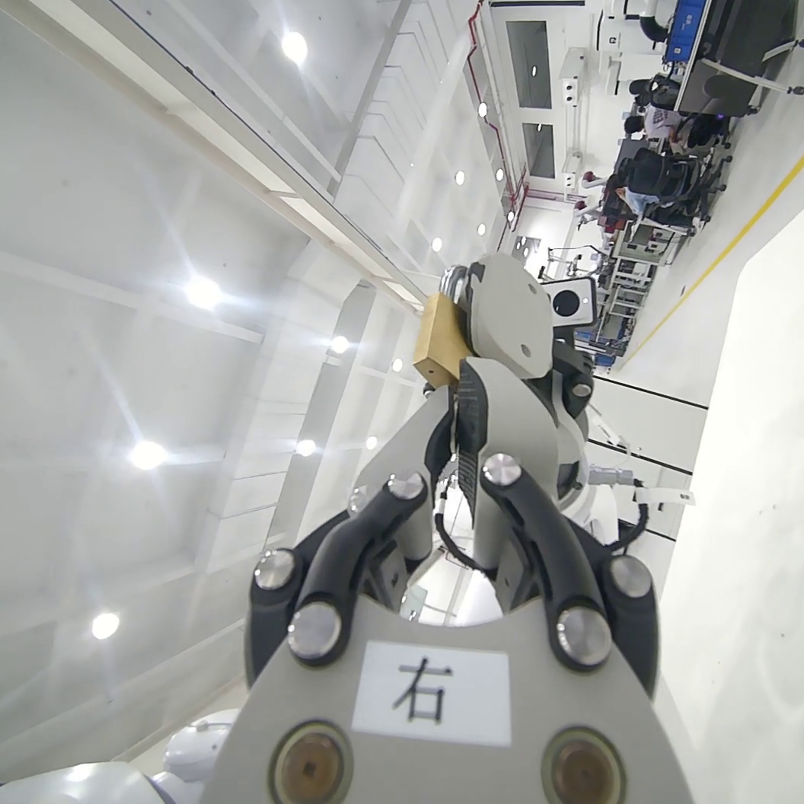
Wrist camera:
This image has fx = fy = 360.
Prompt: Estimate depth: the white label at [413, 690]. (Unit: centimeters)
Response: 5.5 cm

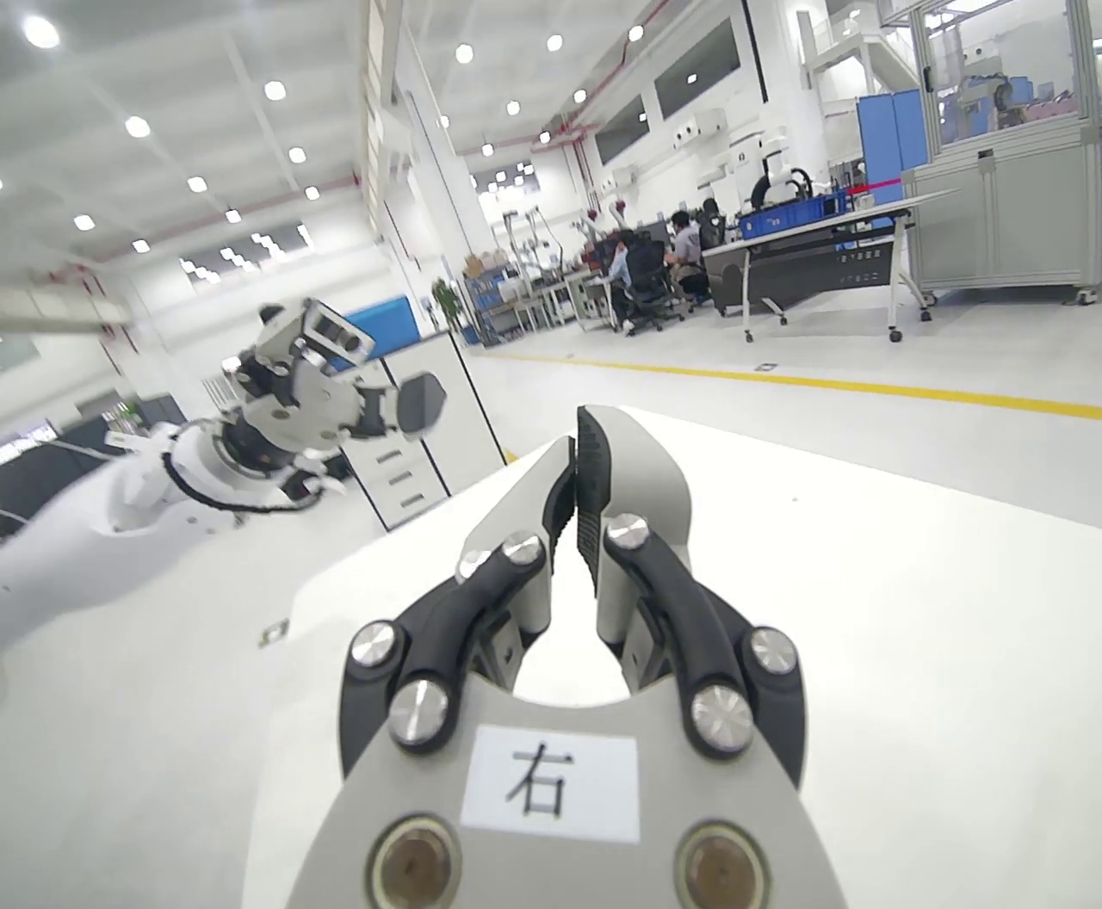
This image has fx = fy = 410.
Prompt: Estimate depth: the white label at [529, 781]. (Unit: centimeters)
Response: 5.5 cm

